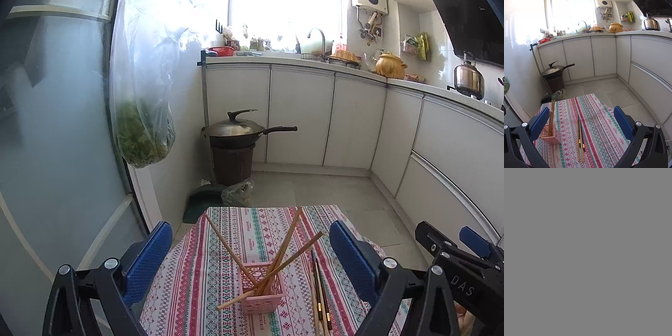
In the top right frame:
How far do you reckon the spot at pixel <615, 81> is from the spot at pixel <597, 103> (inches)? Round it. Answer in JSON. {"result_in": 34}
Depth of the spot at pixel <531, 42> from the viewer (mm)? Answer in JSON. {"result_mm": 755}
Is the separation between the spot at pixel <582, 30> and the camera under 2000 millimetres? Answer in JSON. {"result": true}
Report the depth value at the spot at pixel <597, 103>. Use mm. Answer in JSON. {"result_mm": 538}
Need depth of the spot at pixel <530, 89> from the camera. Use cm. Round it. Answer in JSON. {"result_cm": 72}
